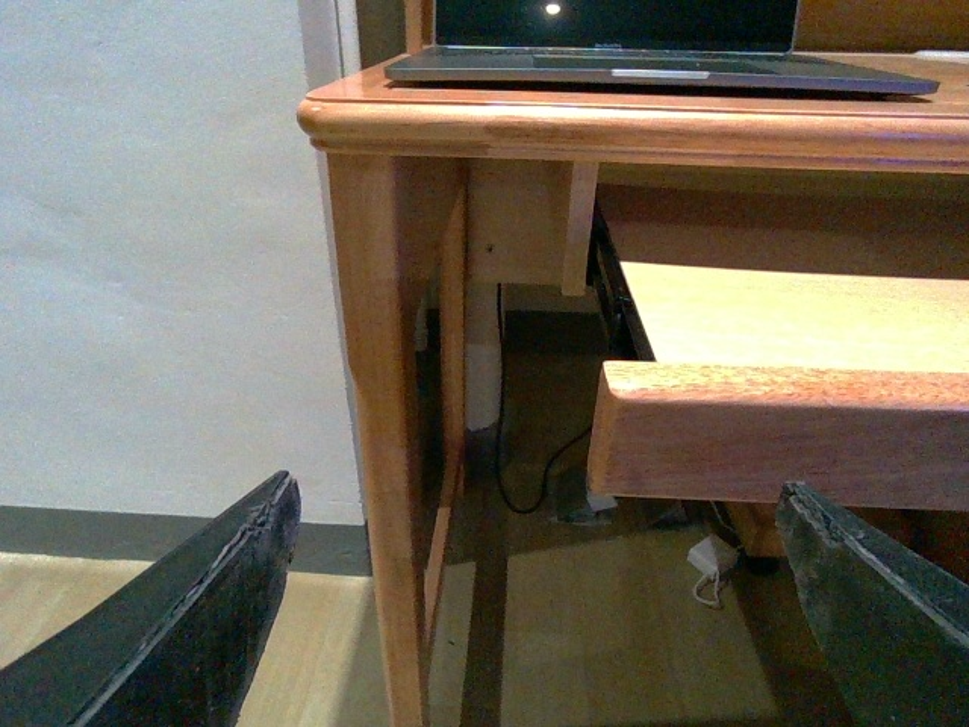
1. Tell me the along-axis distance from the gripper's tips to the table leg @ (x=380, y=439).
Approximately 27 cm.
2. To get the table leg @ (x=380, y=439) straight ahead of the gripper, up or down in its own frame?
Shift down.
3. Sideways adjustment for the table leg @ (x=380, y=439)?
Should be 8 cm to the left.
